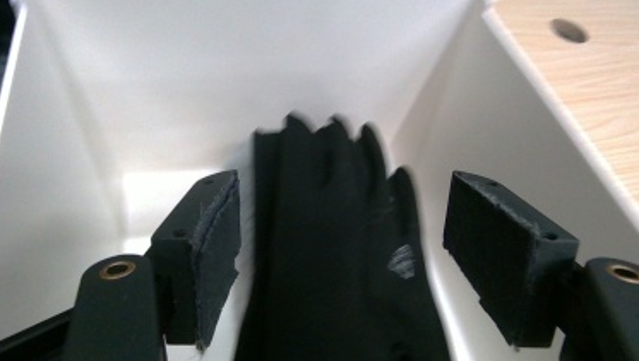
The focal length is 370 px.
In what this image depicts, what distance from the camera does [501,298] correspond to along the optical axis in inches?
3.17

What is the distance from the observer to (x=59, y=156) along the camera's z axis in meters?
0.16

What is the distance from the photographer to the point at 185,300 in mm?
69

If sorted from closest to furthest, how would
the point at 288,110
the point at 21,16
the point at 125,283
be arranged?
1. the point at 125,283
2. the point at 21,16
3. the point at 288,110

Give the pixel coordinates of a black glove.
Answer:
(334,252)

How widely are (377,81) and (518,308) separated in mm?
190

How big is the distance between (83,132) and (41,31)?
0.177ft

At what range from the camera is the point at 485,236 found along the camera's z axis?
3.37 inches

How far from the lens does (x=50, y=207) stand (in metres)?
0.15

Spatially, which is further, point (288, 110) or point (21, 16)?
point (288, 110)

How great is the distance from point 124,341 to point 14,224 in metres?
0.11

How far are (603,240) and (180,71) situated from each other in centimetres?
21.3

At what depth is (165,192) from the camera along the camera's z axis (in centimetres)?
26.0

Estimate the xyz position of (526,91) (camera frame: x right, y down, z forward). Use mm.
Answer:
(99, -43, 179)

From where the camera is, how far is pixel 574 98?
0.41 m

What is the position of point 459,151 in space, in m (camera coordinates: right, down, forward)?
(0.087, -0.018, 0.232)

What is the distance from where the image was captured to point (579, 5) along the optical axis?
0.52 metres

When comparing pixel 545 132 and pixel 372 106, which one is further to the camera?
pixel 372 106
